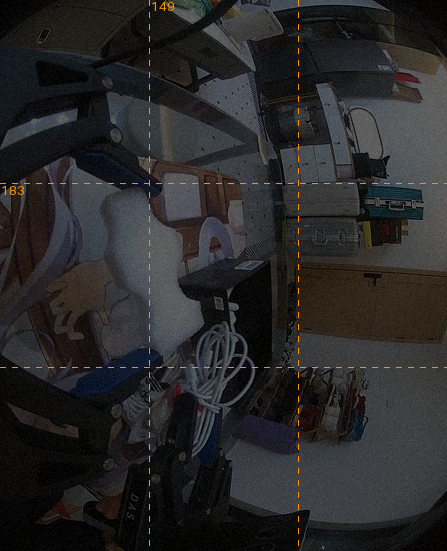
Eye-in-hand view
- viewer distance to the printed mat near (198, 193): 10.3 inches
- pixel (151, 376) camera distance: 7.2 inches
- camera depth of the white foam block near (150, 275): 4.1 inches
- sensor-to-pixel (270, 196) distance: 19.3 inches
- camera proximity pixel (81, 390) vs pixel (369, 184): pixel (81, 390)
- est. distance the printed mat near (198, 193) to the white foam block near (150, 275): 7.5 inches
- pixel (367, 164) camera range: 50.1 inches
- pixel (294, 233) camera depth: 70.9 inches
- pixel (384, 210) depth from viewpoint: 52.0 inches
